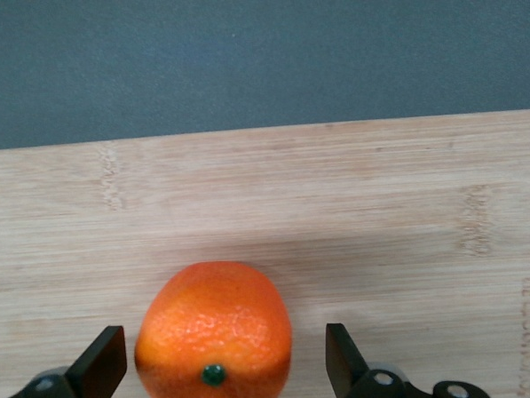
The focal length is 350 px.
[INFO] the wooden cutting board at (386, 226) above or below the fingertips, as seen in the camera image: Above
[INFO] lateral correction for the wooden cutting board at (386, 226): Right
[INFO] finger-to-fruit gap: 4.0 centimeters
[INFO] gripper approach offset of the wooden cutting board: 1.5 centimeters
